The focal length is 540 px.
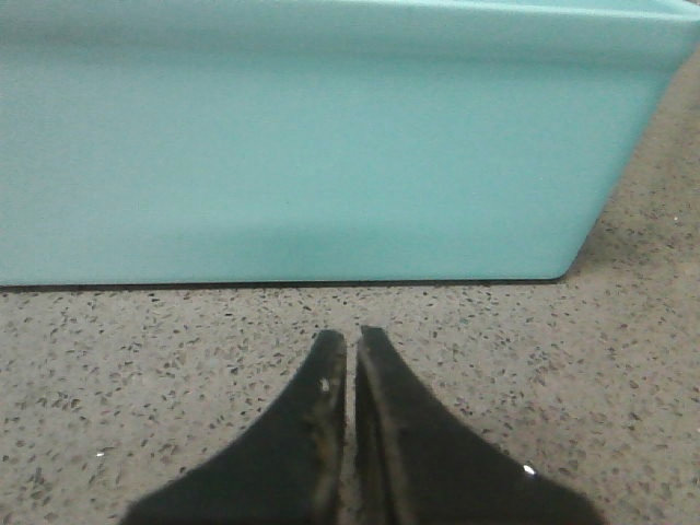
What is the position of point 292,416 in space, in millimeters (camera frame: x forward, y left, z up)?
(76, 8, -25)

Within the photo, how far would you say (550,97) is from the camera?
162 mm

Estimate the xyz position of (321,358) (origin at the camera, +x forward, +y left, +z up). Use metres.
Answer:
(0.096, 0.005, -0.021)

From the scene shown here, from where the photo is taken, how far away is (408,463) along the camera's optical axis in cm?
6.3

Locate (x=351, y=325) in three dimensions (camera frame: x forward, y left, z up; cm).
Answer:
(19.7, 0.0, -3.1)

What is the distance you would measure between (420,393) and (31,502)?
0.371 ft

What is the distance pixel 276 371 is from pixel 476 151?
0.096m

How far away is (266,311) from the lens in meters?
0.198

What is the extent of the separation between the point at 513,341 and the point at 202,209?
120mm

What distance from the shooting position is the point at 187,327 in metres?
0.188

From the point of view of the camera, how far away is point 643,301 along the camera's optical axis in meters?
0.224

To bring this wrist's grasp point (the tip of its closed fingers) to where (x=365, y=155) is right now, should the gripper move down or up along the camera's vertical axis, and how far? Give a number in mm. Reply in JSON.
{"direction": "up", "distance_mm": 59}

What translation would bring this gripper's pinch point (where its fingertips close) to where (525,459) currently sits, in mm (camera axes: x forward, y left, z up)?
(44, -52, -32)

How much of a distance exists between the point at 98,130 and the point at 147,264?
53 mm

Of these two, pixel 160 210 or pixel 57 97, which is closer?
pixel 57 97

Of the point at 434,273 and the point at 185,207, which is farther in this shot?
the point at 434,273

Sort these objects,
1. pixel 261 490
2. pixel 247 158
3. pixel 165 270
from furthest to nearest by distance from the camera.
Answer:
pixel 165 270
pixel 247 158
pixel 261 490

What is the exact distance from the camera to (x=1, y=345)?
17.5cm

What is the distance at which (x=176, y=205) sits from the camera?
0.563ft

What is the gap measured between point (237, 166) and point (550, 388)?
0.414 feet

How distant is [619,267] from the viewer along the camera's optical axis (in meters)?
0.242

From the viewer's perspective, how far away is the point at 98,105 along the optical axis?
147mm

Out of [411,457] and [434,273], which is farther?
[434,273]

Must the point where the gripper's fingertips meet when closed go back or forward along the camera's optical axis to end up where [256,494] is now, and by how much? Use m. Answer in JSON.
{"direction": "back", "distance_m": 0.062}

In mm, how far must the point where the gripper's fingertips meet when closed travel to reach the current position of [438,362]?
77

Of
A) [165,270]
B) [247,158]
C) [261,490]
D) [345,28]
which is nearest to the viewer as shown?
[261,490]
